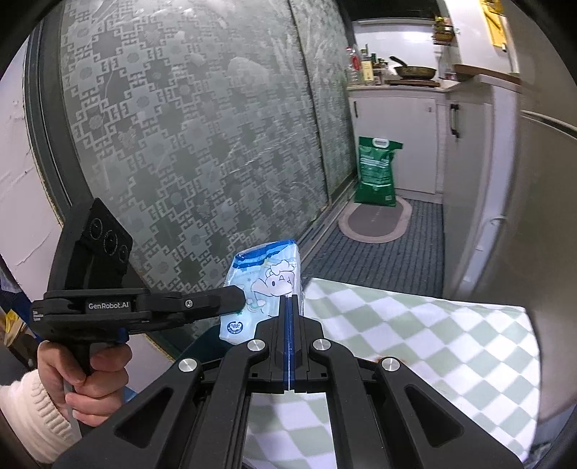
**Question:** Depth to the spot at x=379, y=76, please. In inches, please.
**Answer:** ~40.1 in

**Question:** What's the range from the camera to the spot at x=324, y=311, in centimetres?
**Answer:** ~24.4 cm

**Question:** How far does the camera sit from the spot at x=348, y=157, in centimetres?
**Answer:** ~137.0 cm

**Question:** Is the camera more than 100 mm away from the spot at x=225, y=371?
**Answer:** nope

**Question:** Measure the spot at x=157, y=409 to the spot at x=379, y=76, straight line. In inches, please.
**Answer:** ~63.1 in

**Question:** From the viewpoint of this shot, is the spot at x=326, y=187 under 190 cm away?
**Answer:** yep

